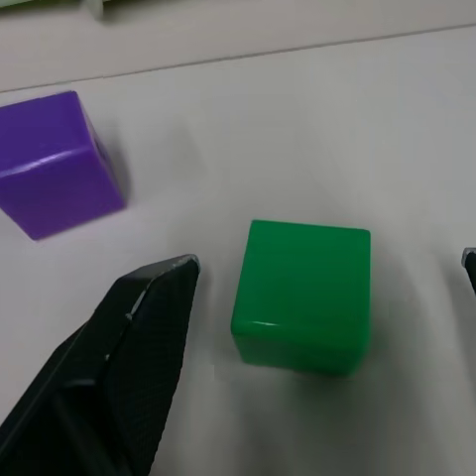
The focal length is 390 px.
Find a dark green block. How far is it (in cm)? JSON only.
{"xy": [301, 296], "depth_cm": 8.2}
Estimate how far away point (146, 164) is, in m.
0.134
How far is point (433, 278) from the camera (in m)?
0.113
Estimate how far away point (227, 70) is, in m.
0.165
